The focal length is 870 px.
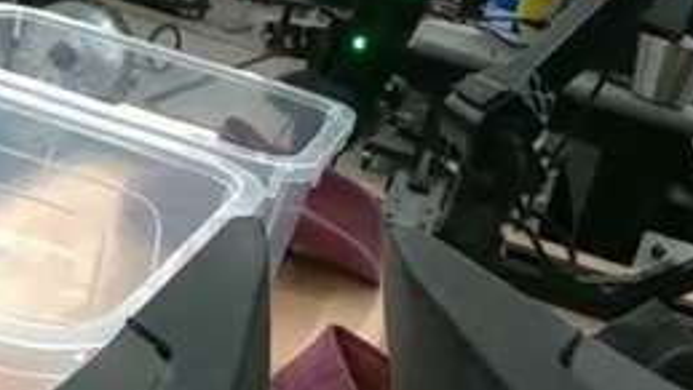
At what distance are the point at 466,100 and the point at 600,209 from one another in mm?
381

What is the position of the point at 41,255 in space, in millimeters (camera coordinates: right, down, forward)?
(-155, 30, 429)

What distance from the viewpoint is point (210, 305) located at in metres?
0.080

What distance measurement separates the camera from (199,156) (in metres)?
0.382

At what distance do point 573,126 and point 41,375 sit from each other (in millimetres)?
924

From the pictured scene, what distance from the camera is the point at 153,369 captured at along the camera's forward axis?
0.222ft

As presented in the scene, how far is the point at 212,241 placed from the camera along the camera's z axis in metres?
0.097

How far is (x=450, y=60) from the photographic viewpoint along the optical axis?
39.92 inches

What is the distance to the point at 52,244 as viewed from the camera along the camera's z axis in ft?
1.411

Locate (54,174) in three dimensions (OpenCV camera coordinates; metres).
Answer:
(-0.144, -0.010, 0.415)

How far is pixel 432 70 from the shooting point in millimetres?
1028

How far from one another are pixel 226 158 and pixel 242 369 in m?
0.328

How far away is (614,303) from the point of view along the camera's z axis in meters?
0.747

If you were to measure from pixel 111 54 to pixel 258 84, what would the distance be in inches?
3.90

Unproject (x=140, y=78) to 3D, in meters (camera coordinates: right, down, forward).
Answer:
(-0.135, -0.076, 0.552)

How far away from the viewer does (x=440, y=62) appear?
101.9 centimetres
